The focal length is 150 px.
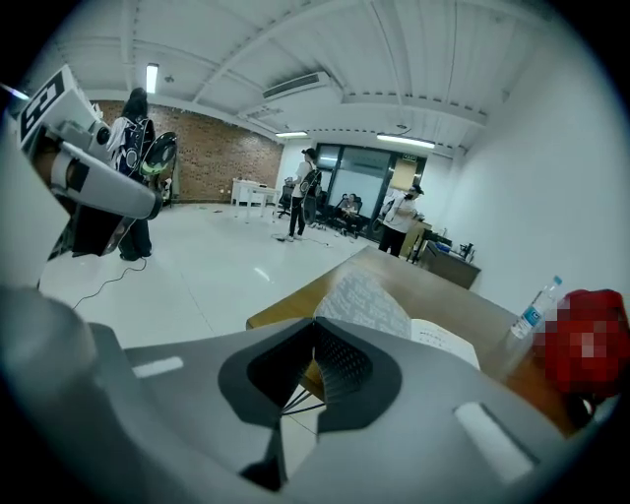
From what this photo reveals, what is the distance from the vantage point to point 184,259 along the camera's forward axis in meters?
1.342

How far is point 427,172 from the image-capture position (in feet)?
9.167

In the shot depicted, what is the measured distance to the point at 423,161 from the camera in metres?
2.901

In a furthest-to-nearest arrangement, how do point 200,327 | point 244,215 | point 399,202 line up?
point 244,215, point 399,202, point 200,327

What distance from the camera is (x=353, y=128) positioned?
3.259 metres

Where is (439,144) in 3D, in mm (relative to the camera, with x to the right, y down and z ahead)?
(2828, -2387, 2392)

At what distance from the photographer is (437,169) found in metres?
2.640

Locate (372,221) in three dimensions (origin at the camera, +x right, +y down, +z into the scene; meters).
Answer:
(1.573, -0.734, 3.951)

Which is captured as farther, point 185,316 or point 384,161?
point 384,161

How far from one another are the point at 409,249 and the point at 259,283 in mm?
3209

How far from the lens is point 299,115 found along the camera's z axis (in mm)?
3102

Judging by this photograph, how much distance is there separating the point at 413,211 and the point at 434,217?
55.79 inches

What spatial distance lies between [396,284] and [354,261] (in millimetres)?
140

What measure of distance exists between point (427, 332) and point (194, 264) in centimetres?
186.6

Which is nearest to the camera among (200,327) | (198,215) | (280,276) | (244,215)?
(200,327)

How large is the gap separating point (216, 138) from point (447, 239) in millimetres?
5862

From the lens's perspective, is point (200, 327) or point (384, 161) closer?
point (200, 327)

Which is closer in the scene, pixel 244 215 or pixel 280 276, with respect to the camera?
pixel 280 276

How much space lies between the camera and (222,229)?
2322 mm

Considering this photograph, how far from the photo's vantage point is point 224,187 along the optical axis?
403.9cm

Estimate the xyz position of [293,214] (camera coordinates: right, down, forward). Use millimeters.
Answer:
(-364, -565, 2400)

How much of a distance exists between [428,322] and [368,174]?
14.534 ft

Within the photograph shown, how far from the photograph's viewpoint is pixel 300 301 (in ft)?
0.747
